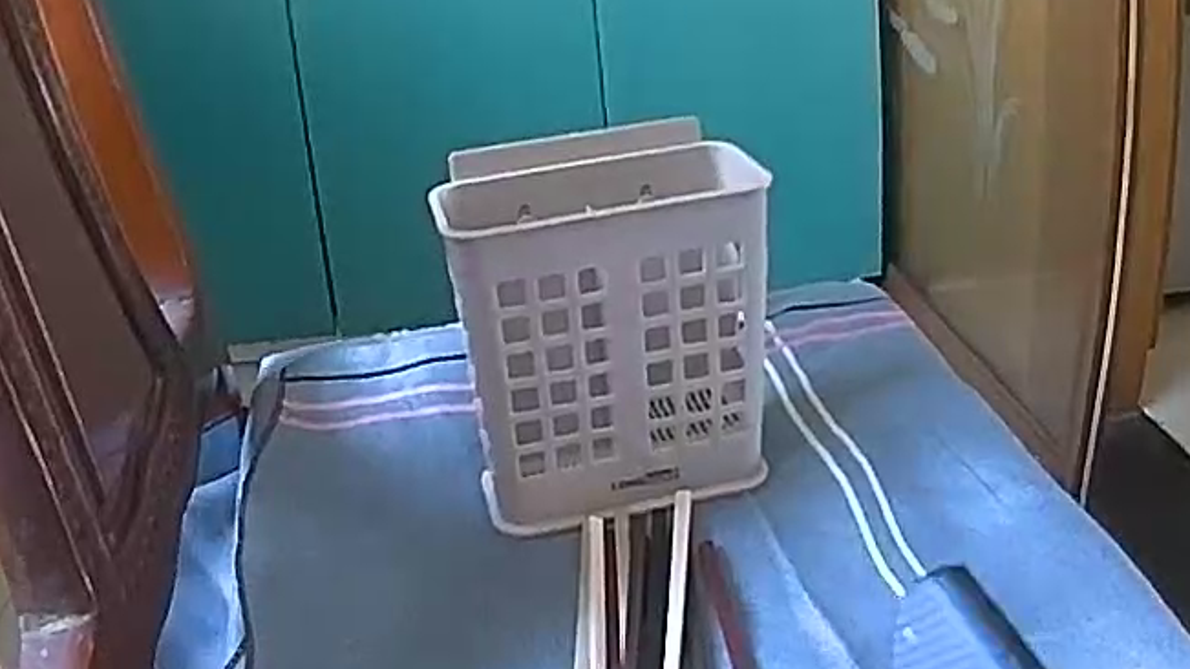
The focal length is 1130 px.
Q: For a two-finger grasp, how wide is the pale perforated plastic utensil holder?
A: 13.5 centimetres
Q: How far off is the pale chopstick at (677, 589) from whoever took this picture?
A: 44.3 centimetres
